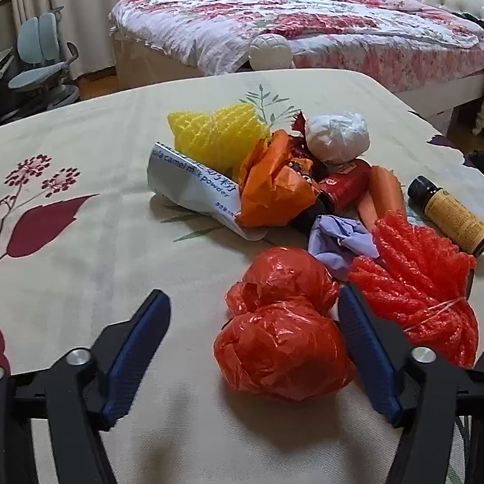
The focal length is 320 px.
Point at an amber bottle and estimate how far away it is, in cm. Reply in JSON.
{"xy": [451, 215], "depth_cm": 18.2}
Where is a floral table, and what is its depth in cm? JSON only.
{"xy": [41, 259], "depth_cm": 18.2}
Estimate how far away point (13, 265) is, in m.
0.178
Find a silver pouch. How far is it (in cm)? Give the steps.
Pixel: (192, 181)
Edge pixels: (197, 212), (218, 172)
Apparent size = sqrt((218 - 197)**2 + (212 - 172)**2) = 45 px
Real size ~ 2.8 cm
Depth = focal length * real size / apparent size = 320 * 2.8 / 45 = 19.9 cm
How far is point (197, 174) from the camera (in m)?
0.193
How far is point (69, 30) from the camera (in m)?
2.031
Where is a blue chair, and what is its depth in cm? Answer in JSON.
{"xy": [41, 56], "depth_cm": 180.5}
